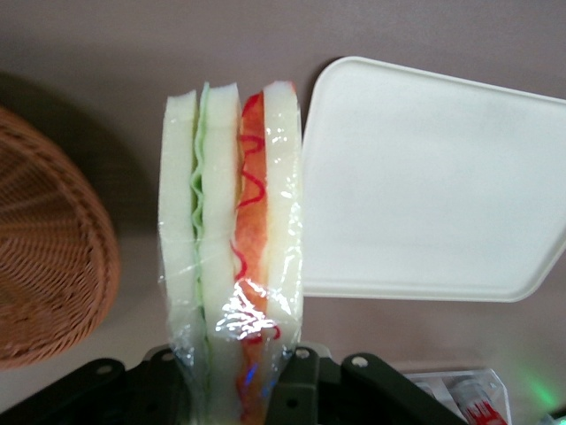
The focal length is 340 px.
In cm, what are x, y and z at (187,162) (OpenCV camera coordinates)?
(-3.0, -1.7, 10.5)

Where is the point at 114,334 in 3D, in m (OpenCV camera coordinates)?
(-0.208, 0.142, 0.415)

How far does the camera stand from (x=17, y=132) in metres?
0.24

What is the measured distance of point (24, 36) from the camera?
257 mm

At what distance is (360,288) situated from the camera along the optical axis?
432 millimetres

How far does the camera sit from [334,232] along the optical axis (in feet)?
1.26

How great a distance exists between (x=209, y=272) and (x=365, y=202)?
0.963 ft

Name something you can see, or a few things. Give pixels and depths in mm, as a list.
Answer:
- reddish-brown wicker basket (49, 258): 333 mm
- sandwich (232, 239): 101 mm
- cream tray (433, 176): 371 mm

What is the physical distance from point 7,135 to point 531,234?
54.9 centimetres

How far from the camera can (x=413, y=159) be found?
356mm

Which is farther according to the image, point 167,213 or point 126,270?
point 126,270

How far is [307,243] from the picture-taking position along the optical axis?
38.5 centimetres

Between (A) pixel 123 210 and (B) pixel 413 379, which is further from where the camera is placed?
(B) pixel 413 379

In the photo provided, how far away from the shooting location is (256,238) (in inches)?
3.98

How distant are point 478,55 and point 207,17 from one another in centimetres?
24.5

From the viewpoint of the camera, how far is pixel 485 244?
432 millimetres

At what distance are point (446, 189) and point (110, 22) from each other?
1.165 feet

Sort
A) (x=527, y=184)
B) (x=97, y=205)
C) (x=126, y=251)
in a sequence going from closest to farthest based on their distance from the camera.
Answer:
(x=97, y=205), (x=126, y=251), (x=527, y=184)
